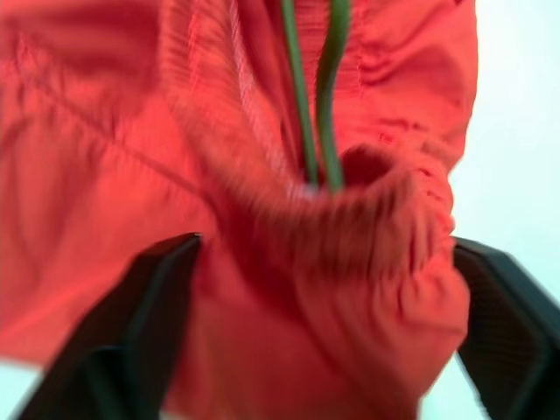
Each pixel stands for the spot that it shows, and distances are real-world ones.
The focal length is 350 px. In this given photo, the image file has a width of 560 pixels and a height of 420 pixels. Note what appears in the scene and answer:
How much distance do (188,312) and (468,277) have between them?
0.222 ft

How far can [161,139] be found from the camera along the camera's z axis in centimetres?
10.2

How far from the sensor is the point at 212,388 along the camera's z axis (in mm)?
86

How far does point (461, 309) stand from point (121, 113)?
0.105 m

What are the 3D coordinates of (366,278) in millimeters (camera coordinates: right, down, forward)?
(18, 14, 68)

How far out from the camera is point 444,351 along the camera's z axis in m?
0.067

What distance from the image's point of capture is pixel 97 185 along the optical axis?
0.101 meters

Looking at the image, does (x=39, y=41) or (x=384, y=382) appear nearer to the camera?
(x=384, y=382)

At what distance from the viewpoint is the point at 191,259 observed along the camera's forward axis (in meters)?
0.091

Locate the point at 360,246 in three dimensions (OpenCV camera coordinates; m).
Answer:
(0.016, 0.007, 0.066)

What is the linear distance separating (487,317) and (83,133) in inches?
4.51

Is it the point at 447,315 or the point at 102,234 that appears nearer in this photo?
the point at 447,315

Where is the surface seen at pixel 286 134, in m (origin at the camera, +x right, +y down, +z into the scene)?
(0.003, -0.021, 0.098)

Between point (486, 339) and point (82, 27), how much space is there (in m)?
0.128

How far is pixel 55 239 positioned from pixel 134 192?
2.5 centimetres

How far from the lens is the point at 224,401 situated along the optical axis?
0.279 feet

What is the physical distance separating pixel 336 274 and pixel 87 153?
81 millimetres

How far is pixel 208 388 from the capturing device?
86 mm

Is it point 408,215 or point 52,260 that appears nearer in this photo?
point 408,215

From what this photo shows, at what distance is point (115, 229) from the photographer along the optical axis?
99 millimetres

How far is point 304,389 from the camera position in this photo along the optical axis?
0.077 metres
